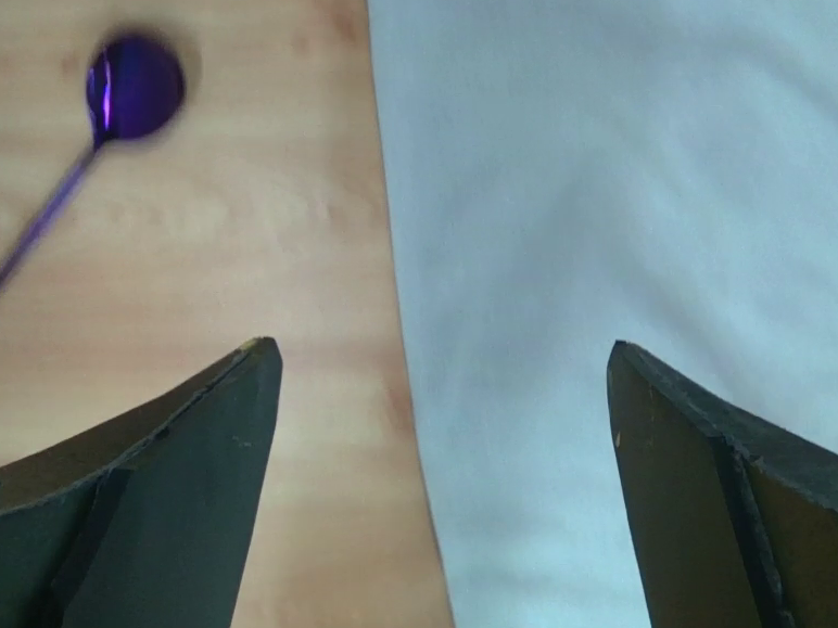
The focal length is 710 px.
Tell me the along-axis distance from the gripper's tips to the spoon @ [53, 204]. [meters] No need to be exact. 0.14 meters
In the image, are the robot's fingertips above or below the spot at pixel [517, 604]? Above
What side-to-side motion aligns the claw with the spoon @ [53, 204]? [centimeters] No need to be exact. Left 18 centimeters
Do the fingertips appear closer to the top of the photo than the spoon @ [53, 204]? No
